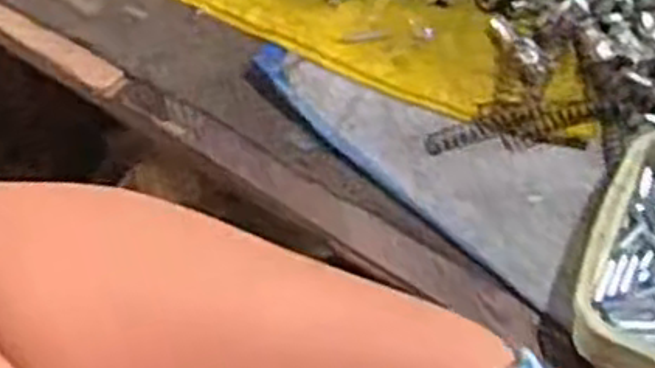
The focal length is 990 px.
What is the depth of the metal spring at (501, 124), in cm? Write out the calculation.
Edges: (424, 139), (597, 124)
Actual size ~ 10.2 cm
Apparent size = sqrt((597 - 424)**2 + (139 - 124)**2) = 174 px
Depth = focal length * actual size / apparent size = 990 * 10.2 / 174 = 58.0 cm
